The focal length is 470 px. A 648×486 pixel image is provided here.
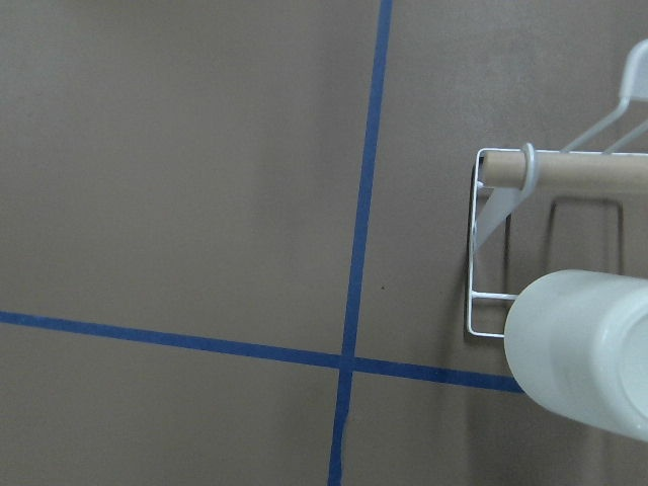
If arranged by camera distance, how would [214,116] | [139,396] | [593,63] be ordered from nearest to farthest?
[593,63], [139,396], [214,116]

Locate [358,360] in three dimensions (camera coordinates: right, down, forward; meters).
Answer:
(0.025, 0.087, 0.341)

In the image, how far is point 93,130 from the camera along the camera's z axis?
42.0cm

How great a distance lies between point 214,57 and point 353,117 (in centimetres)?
13.9

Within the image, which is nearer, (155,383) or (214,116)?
(155,383)

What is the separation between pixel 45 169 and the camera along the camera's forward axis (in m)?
0.424

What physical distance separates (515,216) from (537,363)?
152 millimetres

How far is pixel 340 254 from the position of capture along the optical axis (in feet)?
1.169

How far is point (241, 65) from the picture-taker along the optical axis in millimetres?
400

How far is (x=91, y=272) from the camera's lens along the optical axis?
39.8cm

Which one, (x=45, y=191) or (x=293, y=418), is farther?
(x=45, y=191)

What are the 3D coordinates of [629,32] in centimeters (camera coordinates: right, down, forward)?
(22.2, -15.2, 33.9)

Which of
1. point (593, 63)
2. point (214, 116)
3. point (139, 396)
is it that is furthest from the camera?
point (214, 116)

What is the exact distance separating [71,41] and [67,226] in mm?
180

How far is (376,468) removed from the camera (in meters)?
0.327

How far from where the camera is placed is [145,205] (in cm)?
39.8

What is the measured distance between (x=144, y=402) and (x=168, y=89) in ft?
0.866

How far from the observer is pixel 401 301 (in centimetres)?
34.1

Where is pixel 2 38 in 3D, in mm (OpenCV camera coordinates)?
(-319, -201, 460)

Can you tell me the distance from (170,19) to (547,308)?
394mm

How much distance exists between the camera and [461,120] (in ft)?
1.160

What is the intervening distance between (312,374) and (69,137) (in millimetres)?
305

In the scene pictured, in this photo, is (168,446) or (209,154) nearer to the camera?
(168,446)
